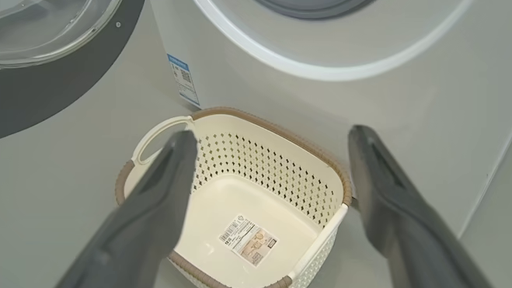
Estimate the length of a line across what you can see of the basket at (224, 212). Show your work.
Physical size: about 23.2 cm
Opposite edges: (182, 273), (283, 129)
Size in the image = sqrt((283 - 182)^2 + (273 - 129)^2) = 176 px
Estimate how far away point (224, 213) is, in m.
0.610
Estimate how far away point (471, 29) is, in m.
0.329
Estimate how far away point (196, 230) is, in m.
0.589
